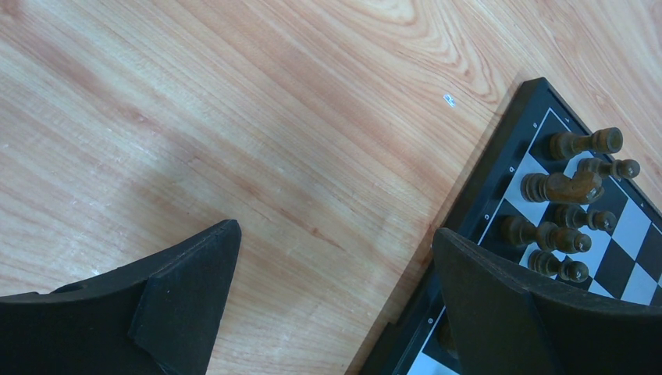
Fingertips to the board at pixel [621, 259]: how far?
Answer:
About 8.3 inches
